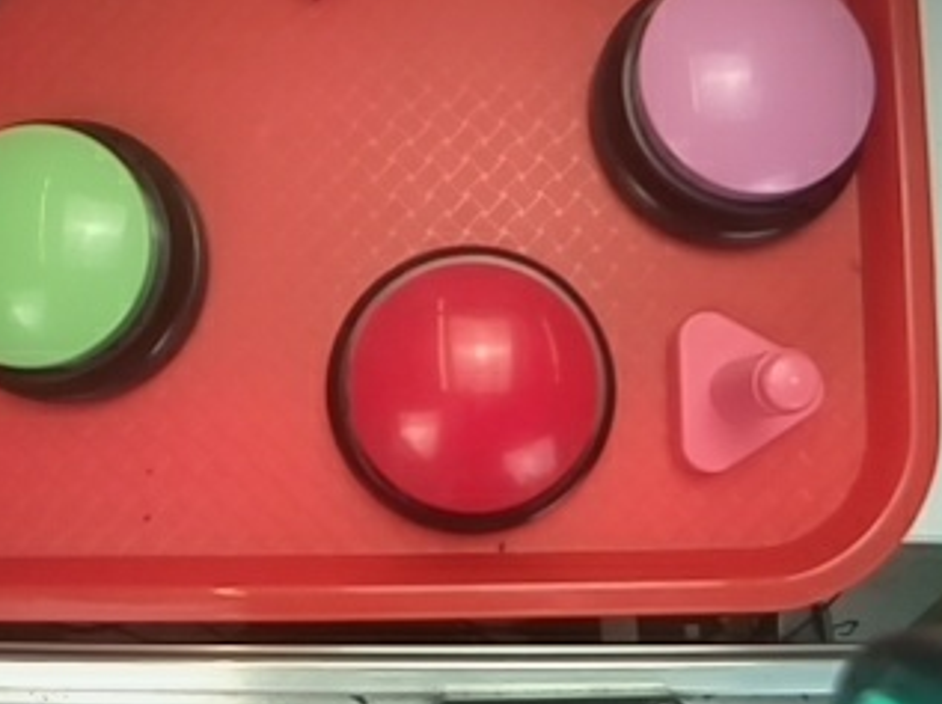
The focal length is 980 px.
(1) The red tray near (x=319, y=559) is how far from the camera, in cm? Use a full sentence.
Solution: The camera sees the red tray near (x=319, y=559) at a depth of 29.7 cm.
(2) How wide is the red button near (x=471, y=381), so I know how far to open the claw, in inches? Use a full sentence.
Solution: The red button near (x=471, y=381) measures 3.2 in across.
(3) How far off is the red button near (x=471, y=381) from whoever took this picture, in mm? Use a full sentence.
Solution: Looking through the camera, the red button near (x=471, y=381) is about 271 mm away.
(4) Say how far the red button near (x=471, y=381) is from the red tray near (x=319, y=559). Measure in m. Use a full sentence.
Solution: As the crow flies, the red button near (x=471, y=381) to the red tray near (x=319, y=559) is 0.075 m.
